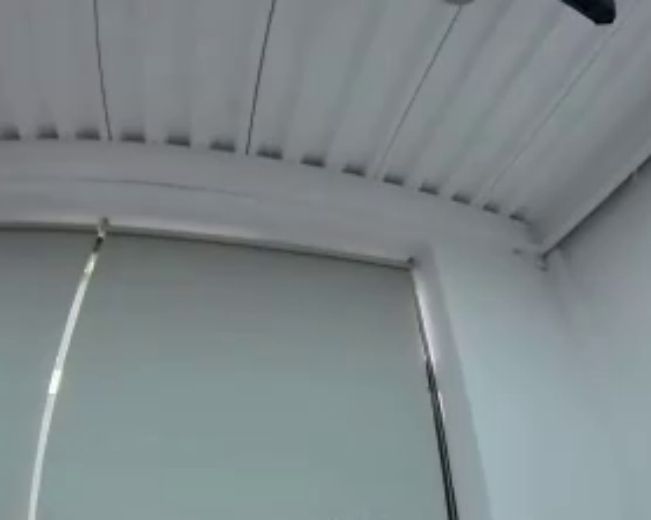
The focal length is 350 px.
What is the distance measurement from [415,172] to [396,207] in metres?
0.242

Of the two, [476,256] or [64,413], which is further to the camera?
[476,256]

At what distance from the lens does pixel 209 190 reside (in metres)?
1.749

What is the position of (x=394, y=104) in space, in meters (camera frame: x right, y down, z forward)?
(0.323, -0.766, 1.713)

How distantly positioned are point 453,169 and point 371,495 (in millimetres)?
1773

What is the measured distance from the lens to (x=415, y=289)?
202.4 cm

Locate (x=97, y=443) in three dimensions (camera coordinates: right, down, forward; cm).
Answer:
(-87.6, 63.9, 108.0)

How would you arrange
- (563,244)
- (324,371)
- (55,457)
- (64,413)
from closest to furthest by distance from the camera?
(55,457) → (64,413) → (324,371) → (563,244)

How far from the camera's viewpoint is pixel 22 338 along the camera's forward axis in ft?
4.090

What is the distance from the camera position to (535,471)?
4.028 ft

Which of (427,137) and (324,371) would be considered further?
(427,137)

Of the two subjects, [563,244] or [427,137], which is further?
[563,244]

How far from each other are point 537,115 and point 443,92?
0.548 meters

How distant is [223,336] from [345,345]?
572 mm

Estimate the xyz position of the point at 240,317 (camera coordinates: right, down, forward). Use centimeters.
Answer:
(-39.5, 25.4, 159.8)

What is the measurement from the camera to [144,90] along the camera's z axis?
1555 millimetres

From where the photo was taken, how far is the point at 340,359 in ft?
5.235

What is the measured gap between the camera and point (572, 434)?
1.417 metres

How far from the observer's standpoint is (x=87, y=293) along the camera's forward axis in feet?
4.802

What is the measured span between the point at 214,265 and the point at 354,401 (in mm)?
949

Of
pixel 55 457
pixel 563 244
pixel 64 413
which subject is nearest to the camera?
pixel 55 457

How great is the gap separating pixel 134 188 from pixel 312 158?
91.1cm

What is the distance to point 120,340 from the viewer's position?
1370mm
